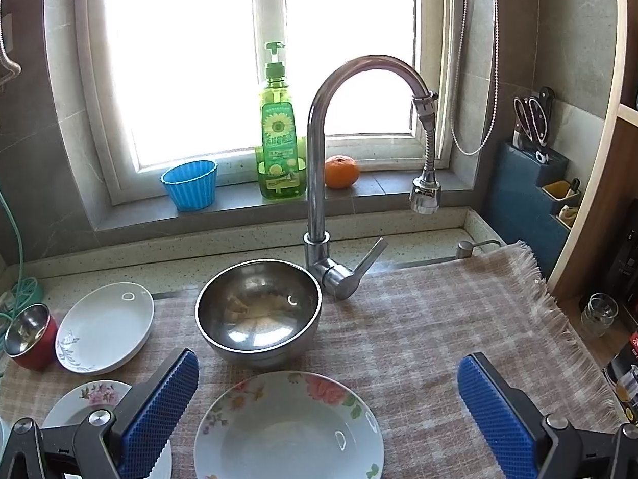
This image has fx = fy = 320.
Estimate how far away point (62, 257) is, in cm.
52.1
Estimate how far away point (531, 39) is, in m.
0.396
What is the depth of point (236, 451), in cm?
26.6
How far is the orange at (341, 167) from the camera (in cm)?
63.0
